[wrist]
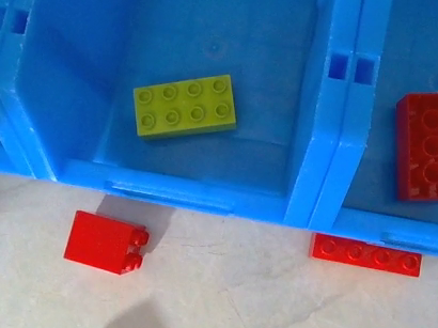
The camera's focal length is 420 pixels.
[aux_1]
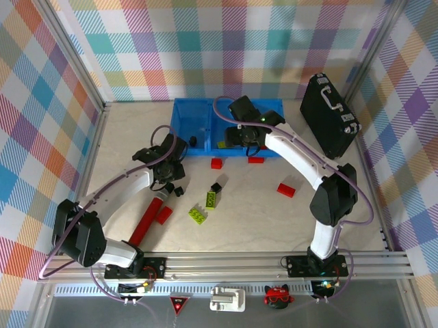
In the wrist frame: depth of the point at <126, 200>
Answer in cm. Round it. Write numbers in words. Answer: twenty-nine centimetres
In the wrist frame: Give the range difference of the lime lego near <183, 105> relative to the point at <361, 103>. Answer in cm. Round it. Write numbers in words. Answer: ten centimetres
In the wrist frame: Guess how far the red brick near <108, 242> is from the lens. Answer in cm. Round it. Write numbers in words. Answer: twenty-five centimetres
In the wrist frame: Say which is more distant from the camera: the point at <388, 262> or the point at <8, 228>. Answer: the point at <8, 228>
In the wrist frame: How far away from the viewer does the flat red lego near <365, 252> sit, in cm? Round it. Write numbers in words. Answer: twenty-five centimetres
